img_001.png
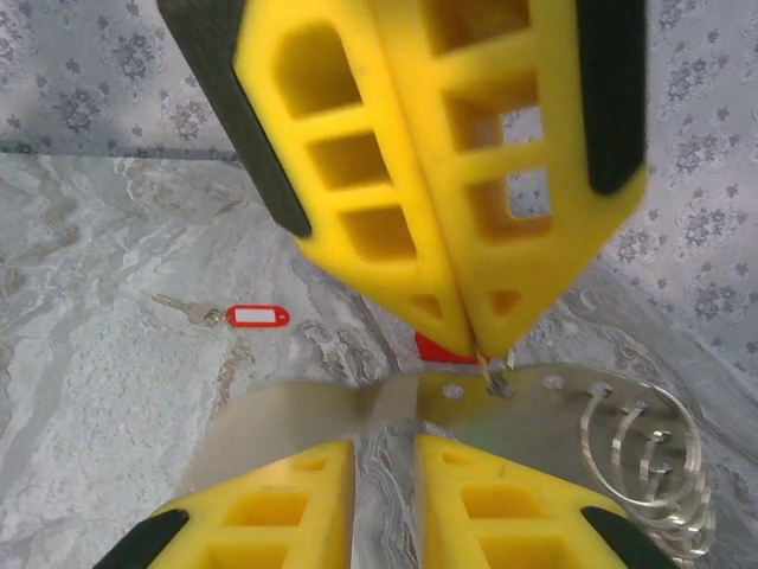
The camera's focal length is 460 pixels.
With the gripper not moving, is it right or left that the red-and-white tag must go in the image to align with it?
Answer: right
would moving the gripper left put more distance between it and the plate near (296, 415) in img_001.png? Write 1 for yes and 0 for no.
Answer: 0
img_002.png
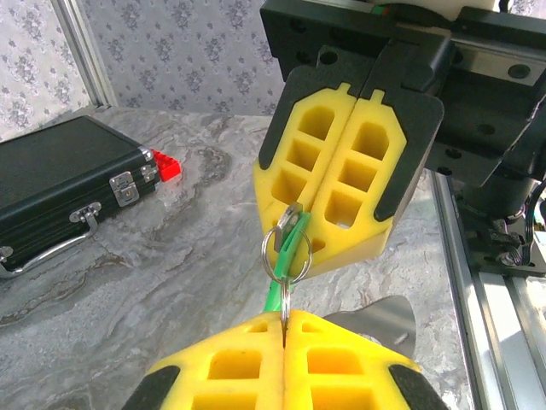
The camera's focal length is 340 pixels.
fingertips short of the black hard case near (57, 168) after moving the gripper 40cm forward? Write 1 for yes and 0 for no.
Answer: 0
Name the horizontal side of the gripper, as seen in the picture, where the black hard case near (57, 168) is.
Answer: left
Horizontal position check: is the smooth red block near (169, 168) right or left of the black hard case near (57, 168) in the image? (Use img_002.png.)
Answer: right
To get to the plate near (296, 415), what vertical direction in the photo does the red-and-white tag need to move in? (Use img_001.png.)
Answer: down
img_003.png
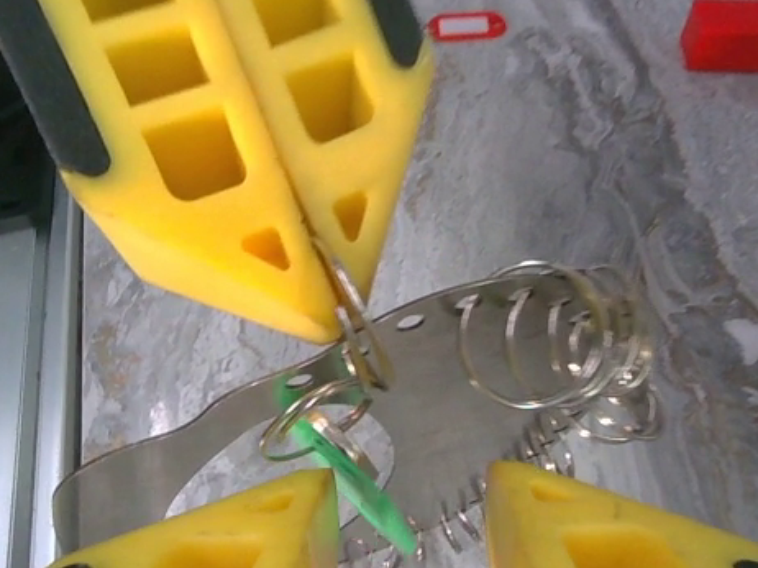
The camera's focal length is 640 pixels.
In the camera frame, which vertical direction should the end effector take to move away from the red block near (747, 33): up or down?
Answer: down
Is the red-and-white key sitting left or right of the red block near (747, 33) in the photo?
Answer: left
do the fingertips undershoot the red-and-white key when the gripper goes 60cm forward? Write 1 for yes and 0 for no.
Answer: 0
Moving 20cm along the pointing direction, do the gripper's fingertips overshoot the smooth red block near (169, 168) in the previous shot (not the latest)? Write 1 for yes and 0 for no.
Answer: 0
